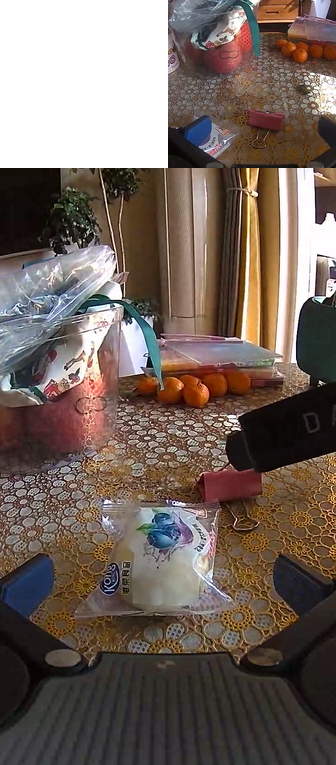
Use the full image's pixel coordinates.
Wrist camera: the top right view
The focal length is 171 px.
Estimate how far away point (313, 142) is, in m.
0.23
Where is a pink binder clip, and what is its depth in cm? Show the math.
Location: (267, 121)
Opposite edges: (262, 148), (267, 111)
Span in pixels = √((267 - 262)² + (148 - 111)²) = 37 px
Actual span ≈ 5.3 cm
Distance from the camera = focal length · actual span / span in pixels = 171 · 5.3 / 37 = 24.5 cm
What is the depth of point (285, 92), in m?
0.32
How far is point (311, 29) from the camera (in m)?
0.42
